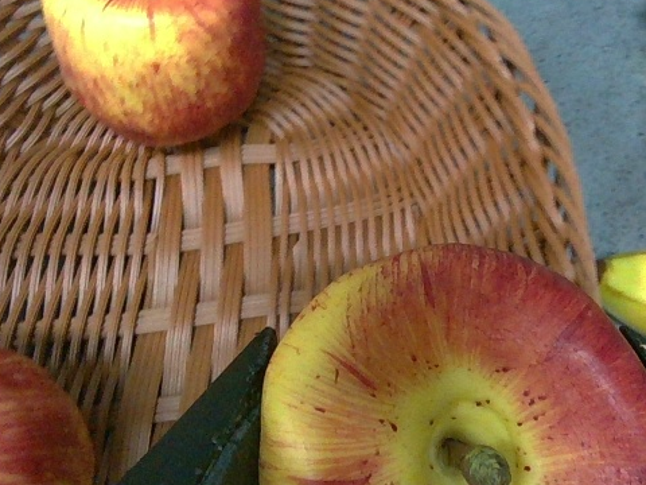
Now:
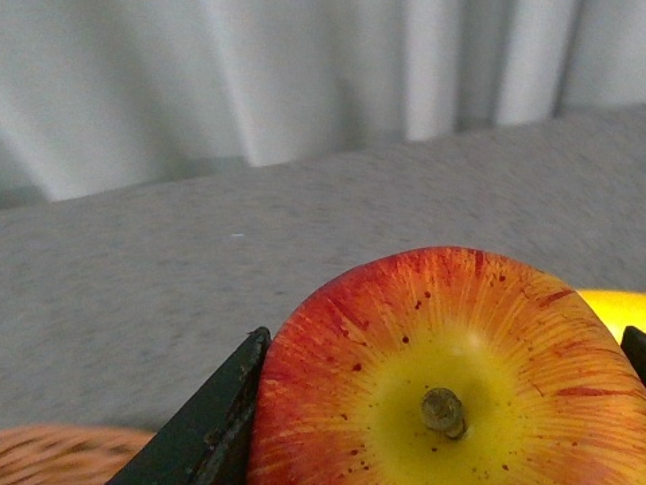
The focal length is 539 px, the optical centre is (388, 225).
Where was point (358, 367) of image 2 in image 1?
moved
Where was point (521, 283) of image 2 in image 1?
moved
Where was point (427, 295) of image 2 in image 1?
moved
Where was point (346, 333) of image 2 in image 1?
moved
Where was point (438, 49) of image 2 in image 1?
out of view
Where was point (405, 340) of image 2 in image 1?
moved
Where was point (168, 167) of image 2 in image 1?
out of view
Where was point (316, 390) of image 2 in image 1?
moved
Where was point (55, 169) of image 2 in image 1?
out of view
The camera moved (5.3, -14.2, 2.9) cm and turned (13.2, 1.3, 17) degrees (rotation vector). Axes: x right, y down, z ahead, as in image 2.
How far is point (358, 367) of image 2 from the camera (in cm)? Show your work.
Same point in image 1: it moved, so can't triangulate
Depth by eye: about 7.9 cm
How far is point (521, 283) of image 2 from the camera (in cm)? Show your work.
Same point in image 1: it moved, so can't triangulate
Depth by eye: about 8.5 cm
